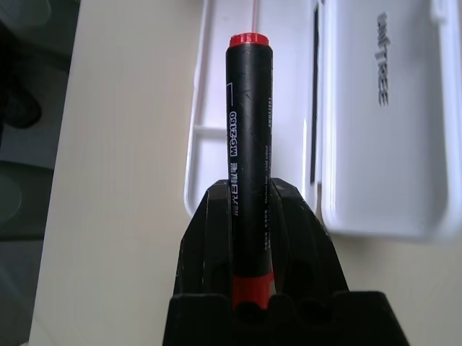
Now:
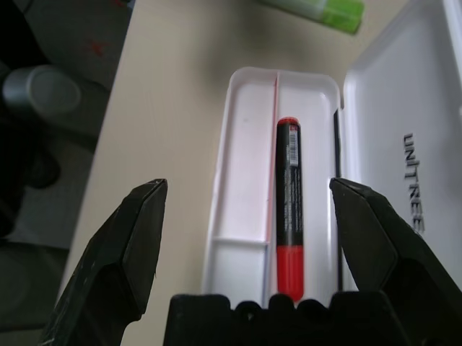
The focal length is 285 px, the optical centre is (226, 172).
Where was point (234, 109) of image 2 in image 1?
[213, 6]
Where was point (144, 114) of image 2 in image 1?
[119, 12]
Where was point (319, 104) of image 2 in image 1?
[301, 1]
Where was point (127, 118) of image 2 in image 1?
[102, 16]
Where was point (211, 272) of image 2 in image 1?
[195, 161]
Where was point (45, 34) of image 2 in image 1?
out of view
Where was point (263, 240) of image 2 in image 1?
hidden
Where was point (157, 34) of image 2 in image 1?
out of view
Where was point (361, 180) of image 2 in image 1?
[336, 72]
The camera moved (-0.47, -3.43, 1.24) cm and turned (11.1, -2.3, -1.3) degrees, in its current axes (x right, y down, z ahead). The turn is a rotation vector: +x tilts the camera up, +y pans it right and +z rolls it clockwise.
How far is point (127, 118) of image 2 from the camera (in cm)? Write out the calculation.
In image 1: (102, 16)
Lens distortion: small
Corrected for the turn = (102, 16) rotated by (-11.1, 2.3, 1.3) degrees = (127, 81)
Shift in y = 81 - 118 = -37 px
Pixels from centre = 81 - 172 = -91 px
Depth = (focal length × move down - pixels from centre × move ahead) / shift = (285 × (-3.43) - (-91) × 1.24) / (-37) = (-977.55 - (-112.84)) / (-37) = -864.71 / (-37) = 23.4 cm
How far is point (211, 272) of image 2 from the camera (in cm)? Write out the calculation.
In image 1: (195, 161)
Lens distortion: small
Corrected for the turn = (195, 161) rotated by (-11.1, 2.3, 1.3) degrees = (206, 216)
Shift in y = 216 - 272 = -56 px
Pixels from centre = 216 - 172 = 44 px
Depth = (focal length × move down - pixels from centre × move ahead) / shift = (285 × (-3.43) - 44 × 1.24) / (-56) = (-977.55 - 54.56) / (-56) = -1032.11 / (-56) = 18.4 cm
